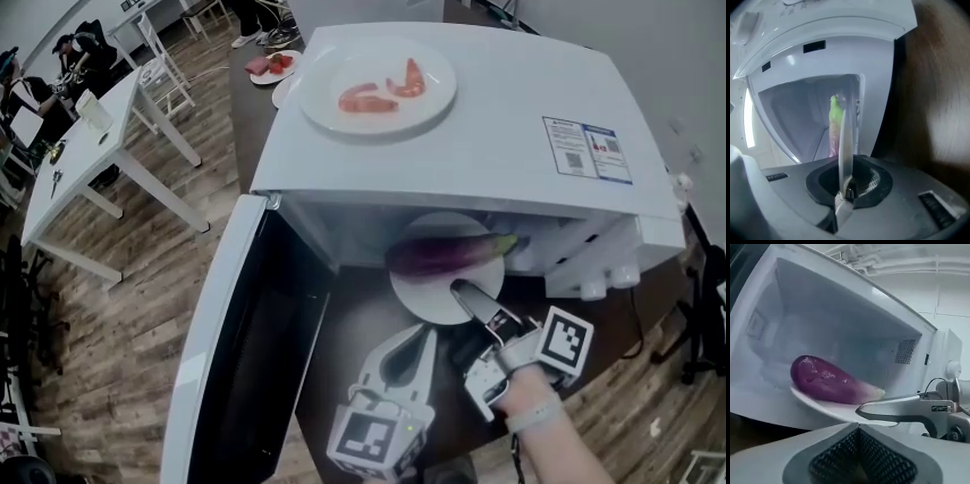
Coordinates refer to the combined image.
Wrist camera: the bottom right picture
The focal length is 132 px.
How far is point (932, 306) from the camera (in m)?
2.014
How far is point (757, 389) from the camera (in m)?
0.138
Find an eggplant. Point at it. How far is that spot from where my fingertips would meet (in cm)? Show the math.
Where the fingertips would meet: pixel (871, 417), depth ≈ 11.0 cm
Eggplant: pixel (822, 377), depth ≈ 15.0 cm
Forward = object depth − fingertip depth = 15.0 − 11.0 = 4.0 cm
Right of the fingertips ≈ -5.4 cm
Down from the fingertips ≈ -2.8 cm
Straight-line distance = √(forward² + right² + down²) = √(4.0² + (-5.4)² + (-2.8)²) = 7.3 cm
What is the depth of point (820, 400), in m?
0.153
